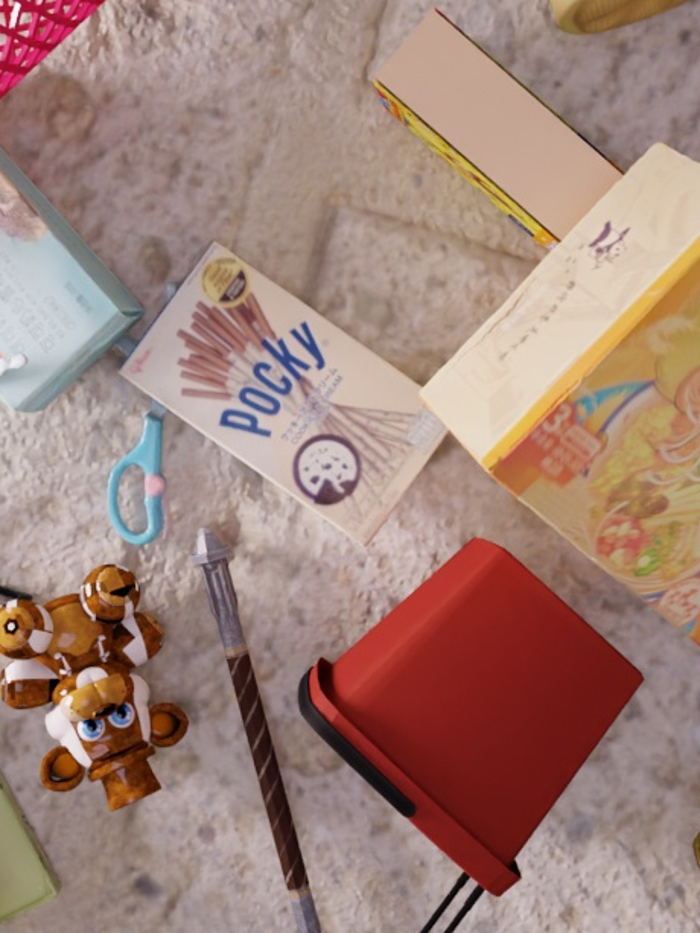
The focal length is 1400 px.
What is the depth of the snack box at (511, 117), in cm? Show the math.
Endpoints: (398, 47), (586, 213)
Actual size ≈ 11.6 cm
Apparent size = sqrt((586 - 398)^2 + (213 - 47)^2) = 251 px
Depth = focal length * actual size / apparent size = 1400 * 11.6 / 251 = 64.7 cm
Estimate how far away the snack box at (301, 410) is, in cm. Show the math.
Endpoints: (166, 304), (413, 481)
Actual size ≈ 15.0 cm
Apparent size = sqrt((413 - 166)^2 + (481 - 304)^2) = 304 px
Depth = focal length * actual size / apparent size = 1400 * 15.0 / 304 = 69.1 cm
